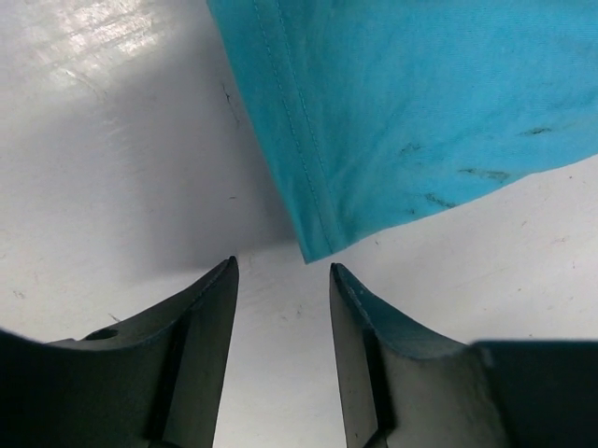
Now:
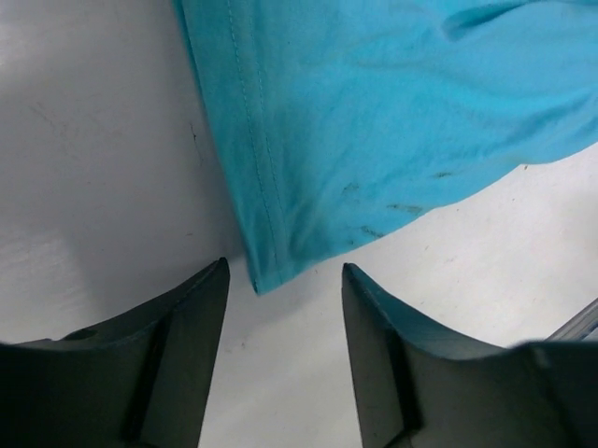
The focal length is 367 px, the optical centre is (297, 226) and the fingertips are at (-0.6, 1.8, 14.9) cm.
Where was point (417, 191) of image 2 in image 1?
[501, 153]
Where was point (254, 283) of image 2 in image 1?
[301, 250]
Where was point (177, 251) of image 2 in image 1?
[223, 214]
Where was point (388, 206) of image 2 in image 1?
[460, 171]
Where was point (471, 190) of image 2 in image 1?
[586, 152]
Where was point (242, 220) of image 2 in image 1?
[279, 183]
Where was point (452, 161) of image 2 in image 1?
[553, 112]
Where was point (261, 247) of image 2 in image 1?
[304, 213]
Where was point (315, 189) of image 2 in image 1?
[364, 150]
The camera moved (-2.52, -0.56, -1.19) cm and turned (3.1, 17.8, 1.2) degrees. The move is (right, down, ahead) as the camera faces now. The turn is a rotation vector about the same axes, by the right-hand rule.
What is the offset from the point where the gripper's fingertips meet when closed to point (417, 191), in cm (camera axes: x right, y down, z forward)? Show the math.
Same point in image 1: (501, 153)
Lens distortion: small
Corrected for the turn = (501, 153) rotated by (-3.1, -17.8, -1.2) degrees = (368, 178)
Parallax in x = 368 - 417 = -49 px
Pixels from centre = 368 - 297 = 71 px
Depth = (focal length * move right - pixels from centre * move ahead) / parallax = (367 * (-2.52) - 71 * (-1.19)) / (-49) = (-924.84 - (-84.49)) / (-49) = -840.35 / (-49) = 17.2 cm
Right of the camera = (x - centre x) * depth / focal length = (417 - 297) * 17.2 / 367 = 5.6 cm
Down from the camera = (y - centre y) * depth / focal length = (191 - 226) * 17.2 / 367 = -1.6 cm
Offset = (right, down, depth) - fingertips = (5.6, -1.6, 17.2) - (-0.6, 1.8, 14.9) = (6.2, -3.4, 2.3) cm
If I closed now, would that point be between the fingertips? no
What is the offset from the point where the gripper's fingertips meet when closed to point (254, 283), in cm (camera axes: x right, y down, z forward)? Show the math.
Same point in image 1: (301, 250)
Lens distortion: small
Corrected for the turn = (301, 250) rotated by (-3.1, -17.8, -1.2) degrees = (184, 273)
Parallax in x = 184 - 254 = -70 px
Pixels from centre = 184 - 297 = -113 px
Depth = (focal length * move right - pixels from centre * move ahead) / parallax = (367 * (-2.52) - (-113) * (-1.19)) / (-70) = (-924.84 - 134.47) / (-70) = -1059.31 / (-70) = 15.1 cm
Right of the camera = (x - centre x) * depth / focal length = (254 - 297) * 15.1 / 367 = -1.8 cm
Down from the camera = (y - centre y) * depth / focal length = (283 - 226) * 15.1 / 367 = 2.3 cm
Offset = (right, down, depth) - fingertips = (-1.8, 2.3, 15.1) - (-0.6, 1.8, 14.9) = (-1.2, 0.5, 0.2) cm
If I closed now, would that point be between the fingertips? yes
